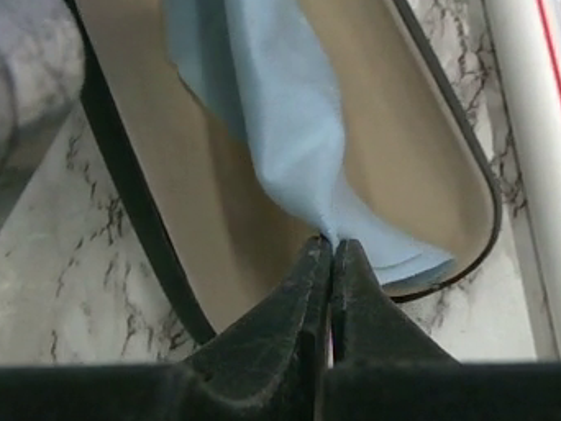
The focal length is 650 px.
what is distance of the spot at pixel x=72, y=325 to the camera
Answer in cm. About 20.7 cm.
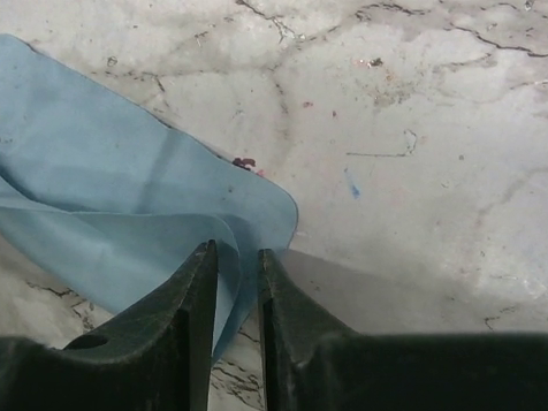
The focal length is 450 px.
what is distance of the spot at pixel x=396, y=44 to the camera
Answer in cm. About 13.0 cm.
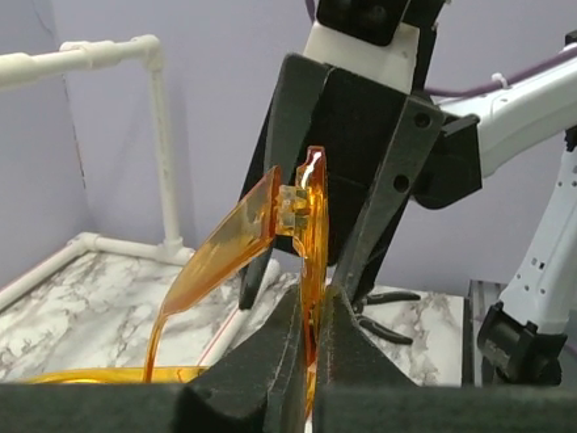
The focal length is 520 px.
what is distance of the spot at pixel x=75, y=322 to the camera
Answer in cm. About 81.3 cm.
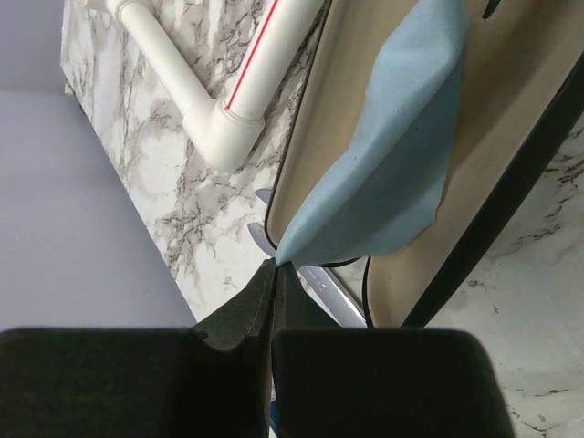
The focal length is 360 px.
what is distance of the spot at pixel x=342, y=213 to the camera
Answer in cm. About 13.6 cm.
